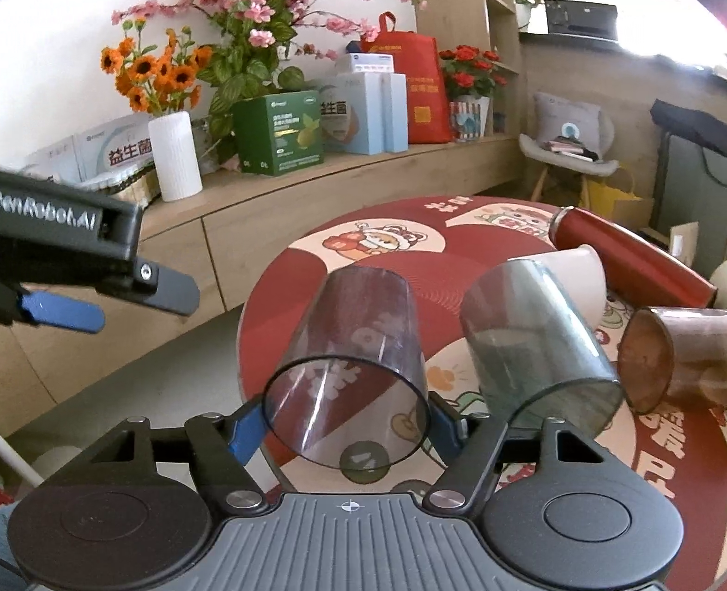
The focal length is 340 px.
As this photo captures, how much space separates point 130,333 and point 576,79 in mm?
2086

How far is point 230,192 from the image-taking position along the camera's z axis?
639 mm

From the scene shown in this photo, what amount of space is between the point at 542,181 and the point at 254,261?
1235 millimetres

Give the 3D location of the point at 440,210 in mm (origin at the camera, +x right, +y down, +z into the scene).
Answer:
(108, -120, 465)

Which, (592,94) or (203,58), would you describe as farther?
(592,94)

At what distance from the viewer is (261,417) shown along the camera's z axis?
0.356 feet

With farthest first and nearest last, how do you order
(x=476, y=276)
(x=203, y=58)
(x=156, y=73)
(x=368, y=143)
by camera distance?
(x=368, y=143)
(x=203, y=58)
(x=156, y=73)
(x=476, y=276)

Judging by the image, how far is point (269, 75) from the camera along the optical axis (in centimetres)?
76.3

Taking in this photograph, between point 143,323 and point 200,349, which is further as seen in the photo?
point 200,349

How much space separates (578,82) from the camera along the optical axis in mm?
1262

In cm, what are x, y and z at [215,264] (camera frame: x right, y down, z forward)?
(-29.5, -6.5, 64.4)

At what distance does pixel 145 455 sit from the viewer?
60 millimetres

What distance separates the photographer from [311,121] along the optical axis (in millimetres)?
716

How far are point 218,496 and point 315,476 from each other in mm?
102

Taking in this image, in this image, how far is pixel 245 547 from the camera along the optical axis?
0.04m

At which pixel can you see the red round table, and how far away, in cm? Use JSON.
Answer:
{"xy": [289, 271], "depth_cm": 32.1}

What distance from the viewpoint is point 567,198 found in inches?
59.19

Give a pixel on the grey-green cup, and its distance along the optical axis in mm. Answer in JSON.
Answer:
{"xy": [534, 345], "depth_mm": 133}

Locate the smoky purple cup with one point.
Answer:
(354, 364)

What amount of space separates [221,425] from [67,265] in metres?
0.07

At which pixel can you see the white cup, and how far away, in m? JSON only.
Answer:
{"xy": [580, 281], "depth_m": 0.193}
